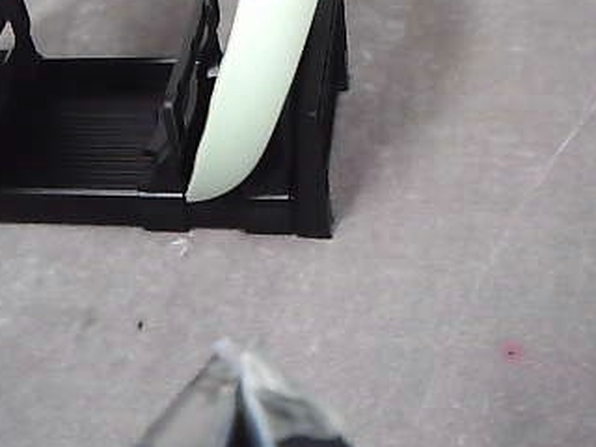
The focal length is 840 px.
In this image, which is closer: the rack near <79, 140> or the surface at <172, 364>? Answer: The surface at <172, 364>
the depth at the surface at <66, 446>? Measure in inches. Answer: 13 in
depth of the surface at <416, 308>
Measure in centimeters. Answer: 37 cm
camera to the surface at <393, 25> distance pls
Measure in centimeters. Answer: 50 cm
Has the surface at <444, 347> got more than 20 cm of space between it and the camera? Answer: Yep
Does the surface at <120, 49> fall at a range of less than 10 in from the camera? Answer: Nope
